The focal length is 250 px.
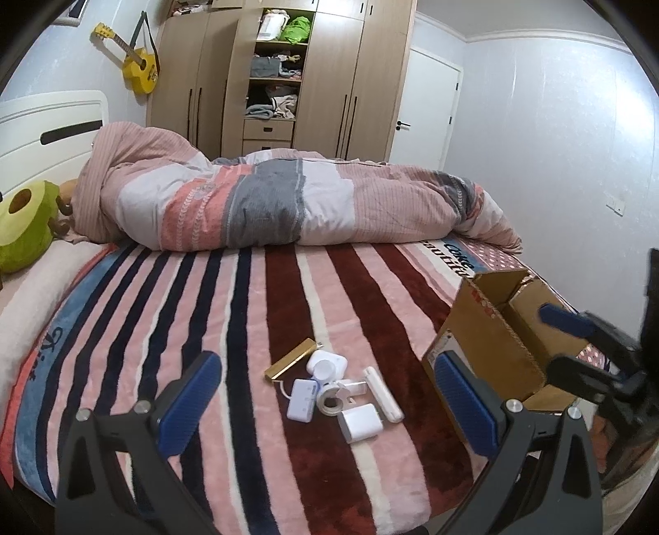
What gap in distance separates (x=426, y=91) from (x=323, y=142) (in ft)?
4.993

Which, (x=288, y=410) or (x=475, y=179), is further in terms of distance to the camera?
(x=475, y=179)

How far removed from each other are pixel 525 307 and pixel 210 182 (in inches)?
29.14

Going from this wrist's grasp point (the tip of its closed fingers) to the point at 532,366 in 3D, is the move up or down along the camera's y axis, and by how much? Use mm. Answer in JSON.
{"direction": "down", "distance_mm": 44}

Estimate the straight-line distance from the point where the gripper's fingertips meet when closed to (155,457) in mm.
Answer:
101

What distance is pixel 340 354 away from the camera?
1.205 ft

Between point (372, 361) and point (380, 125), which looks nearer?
point (372, 361)

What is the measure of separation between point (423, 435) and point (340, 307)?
0.858 ft

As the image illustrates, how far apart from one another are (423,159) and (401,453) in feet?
10.123

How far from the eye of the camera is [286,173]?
73.9 centimetres

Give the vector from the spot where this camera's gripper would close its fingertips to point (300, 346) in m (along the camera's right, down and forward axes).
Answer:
(-0.041, 0.063, 0.224)

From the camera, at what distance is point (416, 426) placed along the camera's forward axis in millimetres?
278

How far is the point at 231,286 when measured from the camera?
473 mm

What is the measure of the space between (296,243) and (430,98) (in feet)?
9.152

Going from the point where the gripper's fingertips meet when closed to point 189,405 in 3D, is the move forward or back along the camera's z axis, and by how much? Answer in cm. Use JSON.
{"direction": "back", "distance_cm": 5.7}

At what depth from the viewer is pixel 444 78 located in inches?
79.30

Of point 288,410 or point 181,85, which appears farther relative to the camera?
point 181,85

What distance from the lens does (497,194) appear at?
1.956 m

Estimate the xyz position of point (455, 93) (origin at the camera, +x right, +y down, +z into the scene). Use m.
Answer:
(1.525, -2.237, 2.146)

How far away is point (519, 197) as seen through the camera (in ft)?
5.600

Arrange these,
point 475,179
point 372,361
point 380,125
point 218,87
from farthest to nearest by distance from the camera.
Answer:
point 475,179, point 380,125, point 218,87, point 372,361

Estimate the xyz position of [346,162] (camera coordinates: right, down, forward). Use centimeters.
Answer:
(7.4, -49.0, 98.7)

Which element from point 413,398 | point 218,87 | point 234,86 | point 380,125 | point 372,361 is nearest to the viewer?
point 413,398

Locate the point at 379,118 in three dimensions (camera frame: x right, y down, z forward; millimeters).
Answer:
(436, -1382, 1833)

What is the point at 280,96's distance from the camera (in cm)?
166.6

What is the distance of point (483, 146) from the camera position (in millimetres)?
2012

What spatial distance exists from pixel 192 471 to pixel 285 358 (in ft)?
0.664
